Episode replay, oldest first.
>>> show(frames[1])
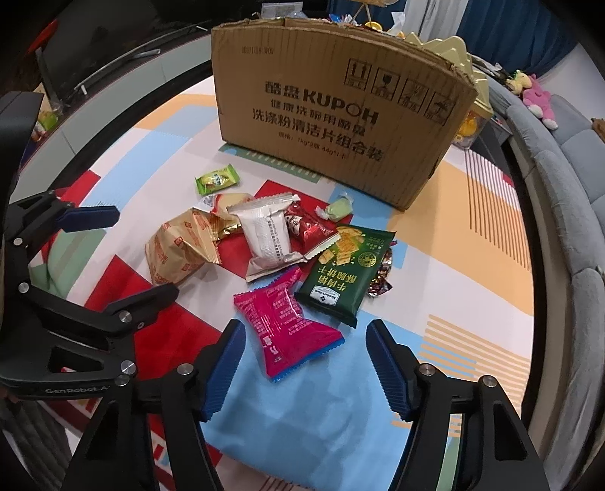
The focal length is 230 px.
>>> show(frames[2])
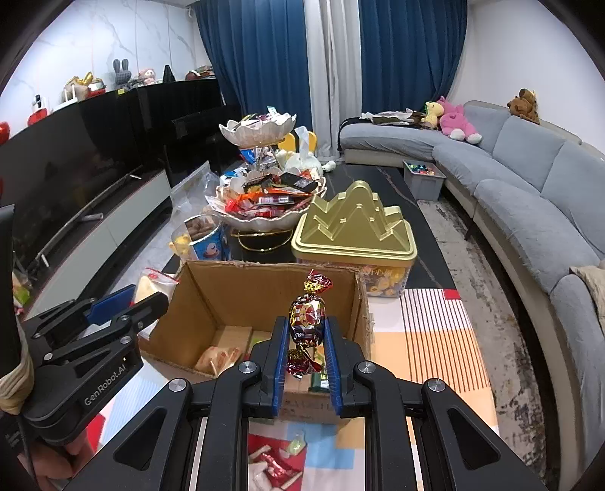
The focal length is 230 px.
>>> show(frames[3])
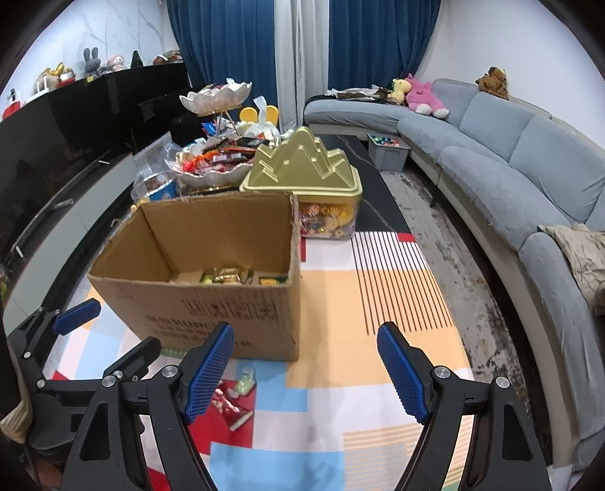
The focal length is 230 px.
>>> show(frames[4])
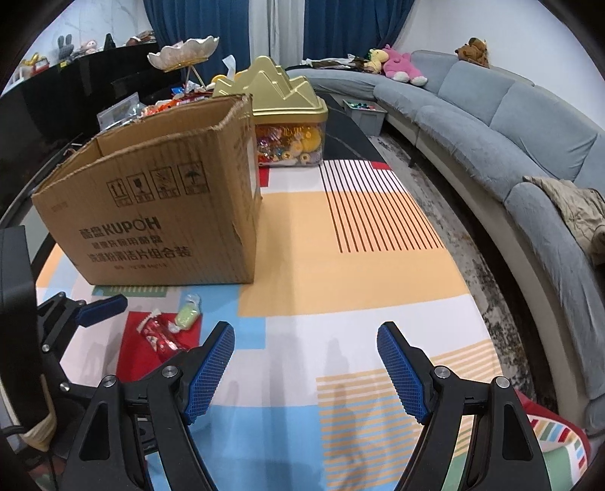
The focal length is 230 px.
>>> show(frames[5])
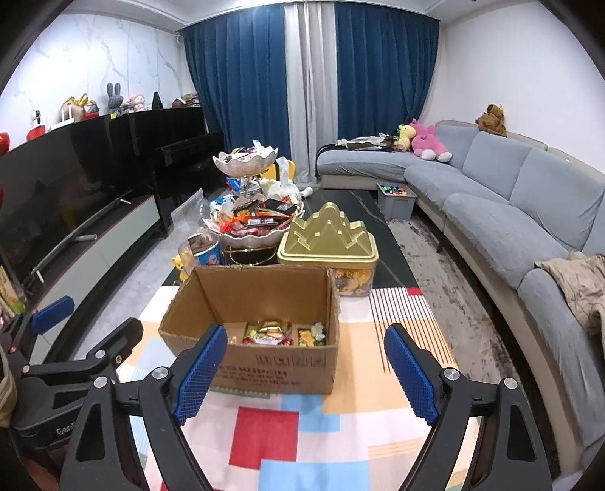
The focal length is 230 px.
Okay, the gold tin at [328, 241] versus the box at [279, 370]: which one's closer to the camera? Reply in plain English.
The box, I think.
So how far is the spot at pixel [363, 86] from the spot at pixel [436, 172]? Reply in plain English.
roughly 140.9 cm
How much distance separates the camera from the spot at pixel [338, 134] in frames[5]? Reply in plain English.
233.3 cm from the camera.
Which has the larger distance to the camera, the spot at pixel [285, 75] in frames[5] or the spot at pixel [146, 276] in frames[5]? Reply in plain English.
It's the spot at pixel [285, 75] in frames[5].
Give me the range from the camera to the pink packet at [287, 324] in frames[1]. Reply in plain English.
Looks like 14.1 cm.
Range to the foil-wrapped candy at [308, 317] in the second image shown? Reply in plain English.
Close to 11.1 cm.
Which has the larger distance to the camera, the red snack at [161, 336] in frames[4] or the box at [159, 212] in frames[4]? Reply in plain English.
That's the red snack.
